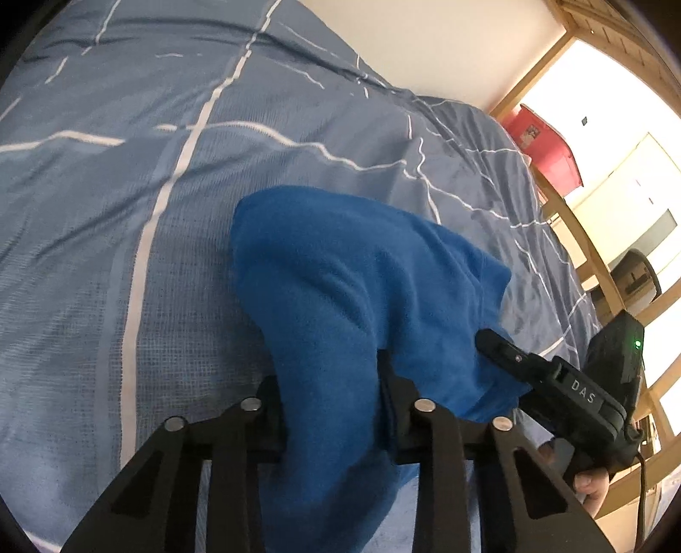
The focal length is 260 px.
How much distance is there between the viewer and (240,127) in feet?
0.617

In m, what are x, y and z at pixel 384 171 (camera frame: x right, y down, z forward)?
(0.052, -0.125, 0.291)

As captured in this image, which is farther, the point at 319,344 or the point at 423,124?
the point at 423,124

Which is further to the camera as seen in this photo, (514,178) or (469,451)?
(514,178)

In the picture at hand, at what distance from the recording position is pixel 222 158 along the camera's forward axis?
0.173 m

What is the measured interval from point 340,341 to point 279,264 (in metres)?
0.042

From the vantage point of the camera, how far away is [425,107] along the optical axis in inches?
29.56

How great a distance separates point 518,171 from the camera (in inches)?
27.27

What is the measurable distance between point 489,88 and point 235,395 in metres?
1.442

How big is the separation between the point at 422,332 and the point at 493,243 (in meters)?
0.356

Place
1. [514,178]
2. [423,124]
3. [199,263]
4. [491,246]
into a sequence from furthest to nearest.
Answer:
[514,178] > [423,124] > [491,246] > [199,263]

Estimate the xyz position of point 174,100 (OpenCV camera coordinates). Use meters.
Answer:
(-0.153, -0.168, 0.167)

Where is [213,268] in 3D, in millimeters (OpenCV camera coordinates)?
(-76, -5, 145)

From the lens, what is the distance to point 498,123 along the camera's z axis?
2.638ft

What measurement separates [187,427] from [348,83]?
2.244 feet

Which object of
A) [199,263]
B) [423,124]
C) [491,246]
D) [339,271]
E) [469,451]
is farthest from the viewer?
[423,124]

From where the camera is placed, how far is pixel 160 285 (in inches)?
4.79

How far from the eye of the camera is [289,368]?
87 mm

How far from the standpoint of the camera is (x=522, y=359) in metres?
0.143

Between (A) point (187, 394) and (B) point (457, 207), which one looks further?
(B) point (457, 207)

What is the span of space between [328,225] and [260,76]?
12.28 inches

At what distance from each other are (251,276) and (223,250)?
5.5cm

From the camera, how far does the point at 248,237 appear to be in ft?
0.382
